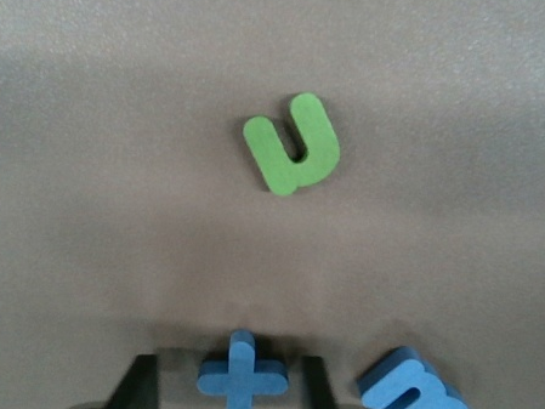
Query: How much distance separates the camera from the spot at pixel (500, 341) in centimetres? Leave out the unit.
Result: 15.6
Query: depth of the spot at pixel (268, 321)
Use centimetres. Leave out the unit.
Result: 15.3
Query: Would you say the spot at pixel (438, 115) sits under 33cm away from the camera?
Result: yes
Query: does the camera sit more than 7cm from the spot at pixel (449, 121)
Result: yes
